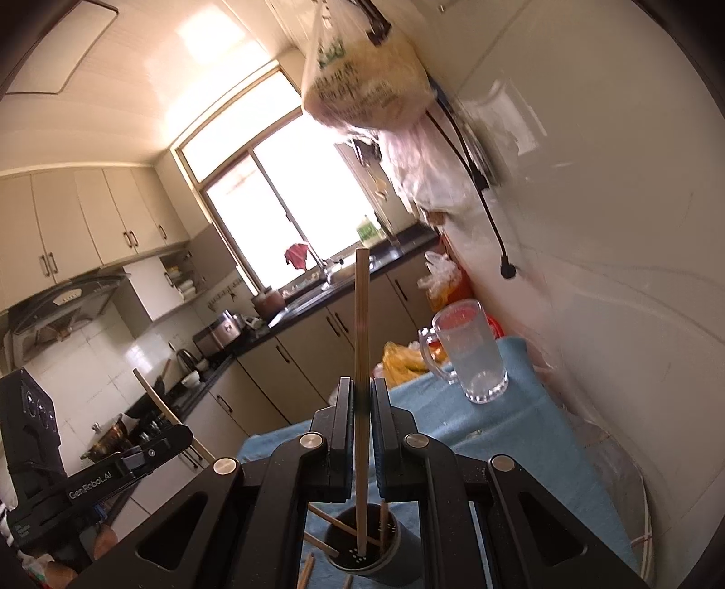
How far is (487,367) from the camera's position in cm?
38.6

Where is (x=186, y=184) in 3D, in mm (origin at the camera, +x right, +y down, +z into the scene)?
(-1413, -1070, 1806)

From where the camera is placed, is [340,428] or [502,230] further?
[502,230]

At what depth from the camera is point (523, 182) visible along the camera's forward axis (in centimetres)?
32.7

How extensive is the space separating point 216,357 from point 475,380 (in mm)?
1743

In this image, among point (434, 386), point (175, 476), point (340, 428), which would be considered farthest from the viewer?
point (175, 476)

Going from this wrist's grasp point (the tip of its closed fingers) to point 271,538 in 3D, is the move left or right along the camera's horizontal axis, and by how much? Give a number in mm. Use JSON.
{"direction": "left", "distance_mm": 20}

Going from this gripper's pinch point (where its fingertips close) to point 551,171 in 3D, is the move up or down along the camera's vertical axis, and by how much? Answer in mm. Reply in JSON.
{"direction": "up", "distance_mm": 209}

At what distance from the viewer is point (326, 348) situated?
1.594 m

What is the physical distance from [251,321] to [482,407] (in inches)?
76.80

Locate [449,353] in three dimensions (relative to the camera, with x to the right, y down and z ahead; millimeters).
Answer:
(140, 61, 405)

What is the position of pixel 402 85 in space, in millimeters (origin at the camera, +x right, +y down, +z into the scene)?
(70, -358, 325)

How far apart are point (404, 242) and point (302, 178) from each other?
3.059ft

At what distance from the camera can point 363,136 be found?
46.9cm

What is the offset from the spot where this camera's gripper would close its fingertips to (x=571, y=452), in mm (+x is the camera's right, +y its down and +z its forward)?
(257, 131, 100)

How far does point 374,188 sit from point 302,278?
874 millimetres

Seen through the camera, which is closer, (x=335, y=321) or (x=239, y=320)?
(x=335, y=321)

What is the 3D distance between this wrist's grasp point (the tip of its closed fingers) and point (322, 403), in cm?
171.4

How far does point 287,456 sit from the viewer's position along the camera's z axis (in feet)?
0.233

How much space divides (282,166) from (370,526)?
85.27 inches

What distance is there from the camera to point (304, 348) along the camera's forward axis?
1.603 meters

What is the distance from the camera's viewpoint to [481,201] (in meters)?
0.490

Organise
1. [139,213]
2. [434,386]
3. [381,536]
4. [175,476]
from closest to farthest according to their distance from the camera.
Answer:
1. [381,536]
2. [434,386]
3. [175,476]
4. [139,213]

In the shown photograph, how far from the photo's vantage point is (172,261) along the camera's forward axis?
1.948 m

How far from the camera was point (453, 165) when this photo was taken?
1.598ft

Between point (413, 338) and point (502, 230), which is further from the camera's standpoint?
point (413, 338)

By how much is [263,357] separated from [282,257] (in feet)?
2.732
